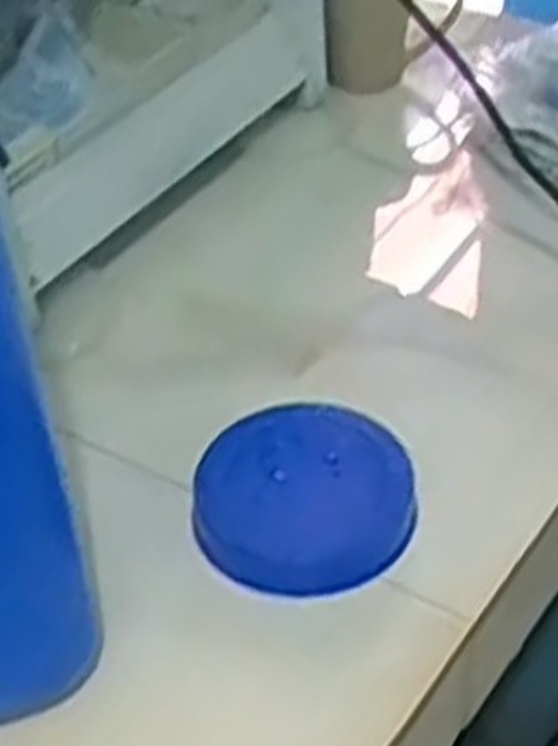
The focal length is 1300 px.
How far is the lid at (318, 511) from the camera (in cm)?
70.1
